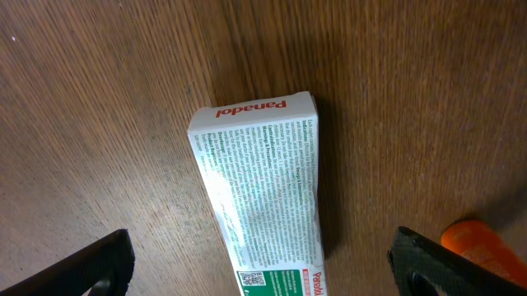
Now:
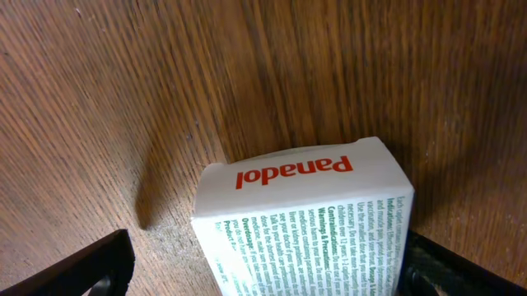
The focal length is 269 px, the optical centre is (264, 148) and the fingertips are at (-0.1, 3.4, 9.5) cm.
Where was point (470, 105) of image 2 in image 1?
[370, 73]
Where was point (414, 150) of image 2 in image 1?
[337, 103]
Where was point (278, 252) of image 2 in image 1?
[240, 155]
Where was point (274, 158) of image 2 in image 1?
[242, 103]
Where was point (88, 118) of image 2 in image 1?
[121, 76]
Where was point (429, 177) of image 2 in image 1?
[349, 123]
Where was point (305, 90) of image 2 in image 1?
[263, 60]
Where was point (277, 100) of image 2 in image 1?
[245, 67]
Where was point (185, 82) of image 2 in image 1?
[186, 52]
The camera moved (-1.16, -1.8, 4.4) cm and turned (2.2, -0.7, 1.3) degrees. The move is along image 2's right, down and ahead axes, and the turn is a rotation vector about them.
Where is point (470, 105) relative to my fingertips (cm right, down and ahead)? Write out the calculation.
Same point in image 1: (370, 73)
Lens distortion: small
Without the rotation = (370, 73) rotated by (-2.2, 0.7, -1.3) degrees = (371, 81)
Shift in x = 371 - 470 = -99 px
Pixels from centre = 371 - 264 = 107 px
Depth = (focal length · move right - pixels from centre · move ahead) / shift = (269 · (-1.16) - 107 · 4.4) / (-99) = (-312.04 - 470.8) / (-99) = -782.84 / (-99) = 7.9 cm
Right of the camera = (x - centre x) · depth / focal length = (470 - 264) · 7.9 / 269 = 6.0 cm
Down from the camera = (y - centre y) · depth / focal length = (105 - 148) · 7.9 / 269 = -1.3 cm
Offset = (right, down, depth) - fingertips = (6.0, -1.3, 7.9) - (-0.1, 3.4, 9.5) = (6.1, -4.7, -1.6) cm
Between the fingers? no
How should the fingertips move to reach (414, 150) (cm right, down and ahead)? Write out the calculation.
Same point in image 1: (337, 103)
Lens distortion: small
Without the rotation = (337, 103) rotated by (-2.2, 0.7, -1.3) degrees = (339, 112)
Shift in x = 339 - 414 = -75 px
Pixels from centre = 339 - 264 = 75 px
Depth = (focal length · move right - pixels from centre · move ahead) / shift = (269 · (-1.16) - 75 · 4.4) / (-75) = (-312.04 - 330) / (-75) = -642.04 / (-75) = 8.6 cm
Right of the camera = (x - centre x) · depth / focal length = (414 - 264) · 8.6 / 269 = 4.8 cm
Down from the camera = (y - centre y) · depth / focal length = (150 - 148) · 8.6 / 269 = 0.1 cm
Offset = (right, down, depth) - fingertips = (4.8, 0.1, 8.6) - (-0.1, 3.4, 9.5) = (4.9, -3.3, -0.9) cm
Between the fingers? no
